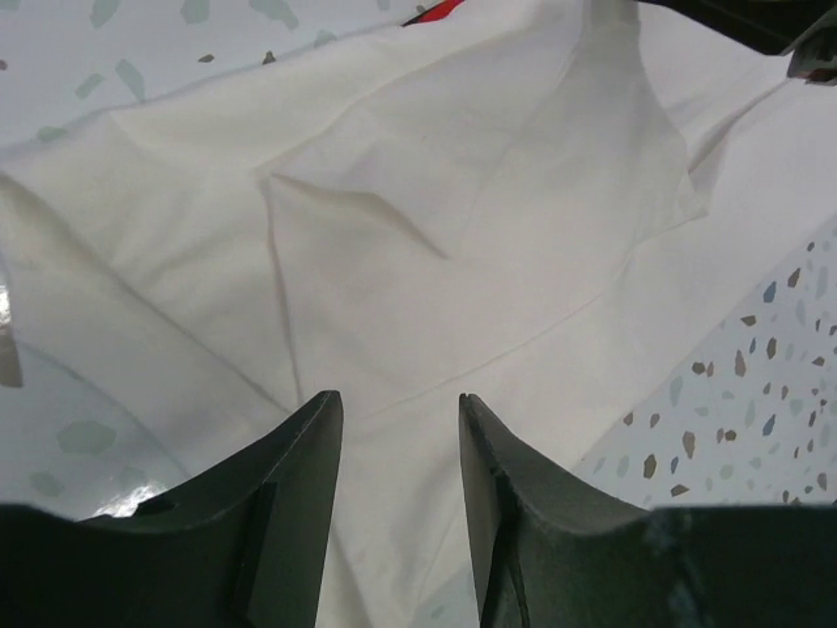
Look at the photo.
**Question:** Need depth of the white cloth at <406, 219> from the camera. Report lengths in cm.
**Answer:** 23.7 centimeters.

